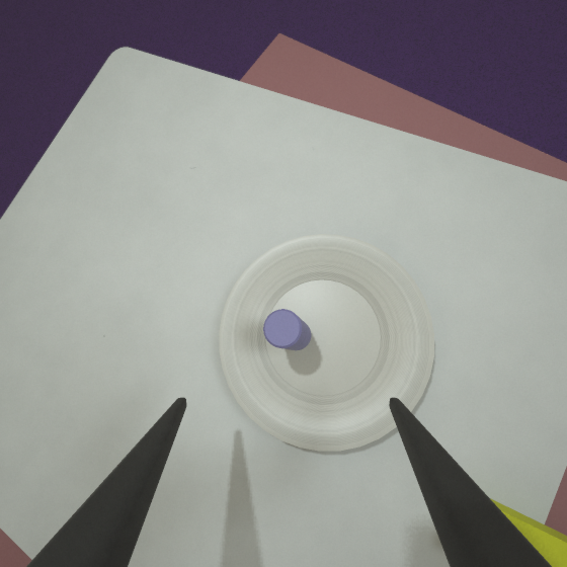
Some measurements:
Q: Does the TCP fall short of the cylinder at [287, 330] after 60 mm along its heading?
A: no
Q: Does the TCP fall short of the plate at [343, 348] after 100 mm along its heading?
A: no
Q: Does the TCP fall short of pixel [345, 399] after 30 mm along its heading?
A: yes
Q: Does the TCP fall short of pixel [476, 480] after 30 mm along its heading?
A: no
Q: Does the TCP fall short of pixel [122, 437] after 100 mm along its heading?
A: no
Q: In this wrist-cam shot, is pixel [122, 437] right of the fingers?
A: no
